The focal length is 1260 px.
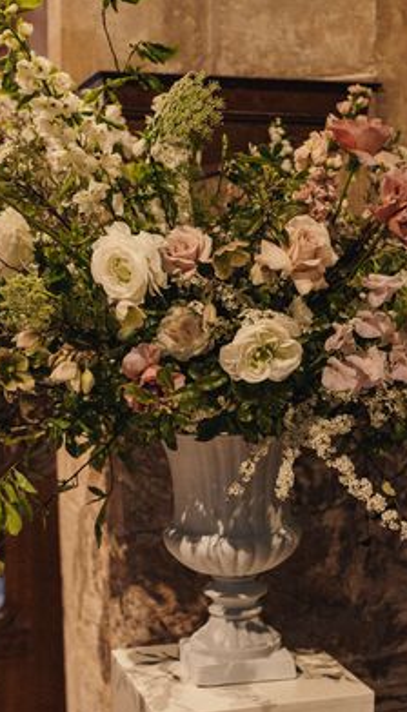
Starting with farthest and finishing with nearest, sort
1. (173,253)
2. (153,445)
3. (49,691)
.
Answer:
(49,691) → (153,445) → (173,253)

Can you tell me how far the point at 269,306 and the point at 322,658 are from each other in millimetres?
748

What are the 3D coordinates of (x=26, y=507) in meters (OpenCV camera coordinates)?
(-0.26, 0.22, 1.84)

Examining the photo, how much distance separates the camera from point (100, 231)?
6.11 ft

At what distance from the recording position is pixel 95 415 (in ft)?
6.05

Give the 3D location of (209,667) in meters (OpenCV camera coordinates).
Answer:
(0.01, 0.51, 2.05)

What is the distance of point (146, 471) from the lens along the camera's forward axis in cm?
246

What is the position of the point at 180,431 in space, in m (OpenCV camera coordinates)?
(-0.03, 0.11, 1.85)

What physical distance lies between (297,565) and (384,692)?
36 cm

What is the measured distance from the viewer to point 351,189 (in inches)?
101

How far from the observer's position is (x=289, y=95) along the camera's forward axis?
2.41 metres

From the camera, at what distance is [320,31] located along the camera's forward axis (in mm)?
2559

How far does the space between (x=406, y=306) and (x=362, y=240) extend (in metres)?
0.12

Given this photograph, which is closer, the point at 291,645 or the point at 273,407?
the point at 273,407

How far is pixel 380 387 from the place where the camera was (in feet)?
5.96

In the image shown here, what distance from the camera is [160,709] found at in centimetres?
197

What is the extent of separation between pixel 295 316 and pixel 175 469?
420mm

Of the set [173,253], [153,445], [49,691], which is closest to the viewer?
[173,253]

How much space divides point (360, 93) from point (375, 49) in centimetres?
67

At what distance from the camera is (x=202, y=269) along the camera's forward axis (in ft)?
5.98

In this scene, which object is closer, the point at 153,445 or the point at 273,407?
the point at 273,407

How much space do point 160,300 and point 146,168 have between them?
0.20 m
